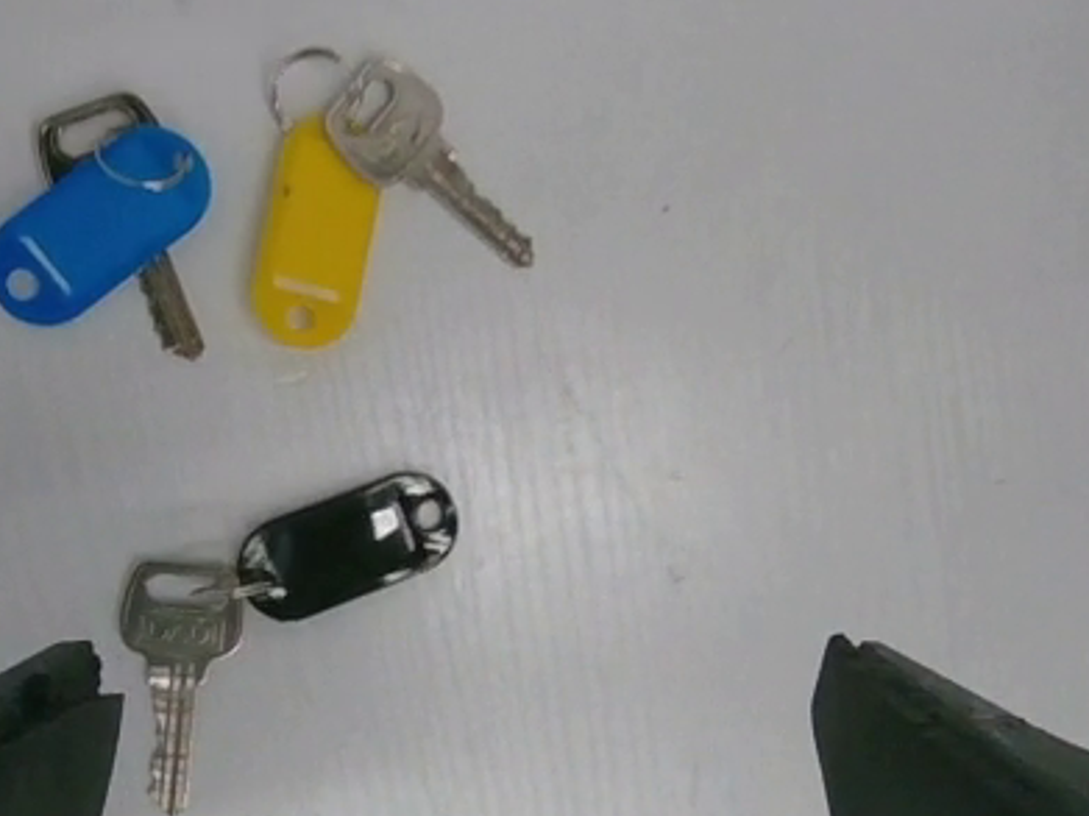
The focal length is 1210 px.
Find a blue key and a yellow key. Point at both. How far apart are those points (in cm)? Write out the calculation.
Blue key: at (123, 201), depth ≈ 23.1 cm
Yellow key: at (321, 199), depth ≈ 24.3 cm
Offset across the image ≈ 3.6 cm
Depth offset = 24.3 − 23.1 = 1.2 cm
Distance = √(offset across the image² + depth offset²) = √(3.6² + 1.2²) = 3.8 cm
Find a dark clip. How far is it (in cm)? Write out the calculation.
Position in the image: (371, 536)
Edges: (239, 588), (452, 506)
Size in pixels = √((452 − 239)² + (588 − 506)²) = 228 px
Physical size ≈ 4.8 cm
Distance from the camera = focal length × physical size ÷ size in pixels = 1210 × 4.8 ÷ 228 = 25.5 cm
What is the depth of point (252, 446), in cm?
24.6
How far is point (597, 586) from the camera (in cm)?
27.0
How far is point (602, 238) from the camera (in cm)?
26.4
